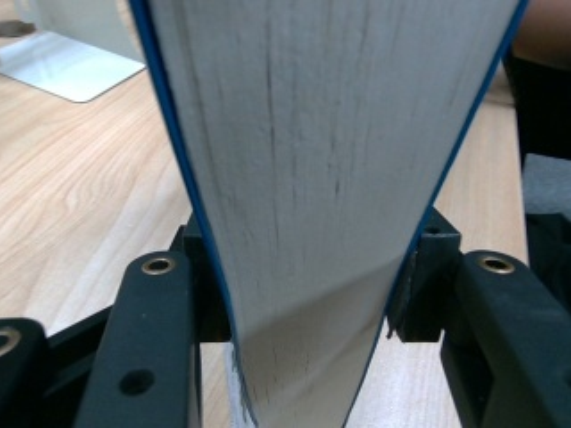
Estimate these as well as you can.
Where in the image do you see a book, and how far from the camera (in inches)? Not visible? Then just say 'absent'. <320, 134>, 2.0 inches
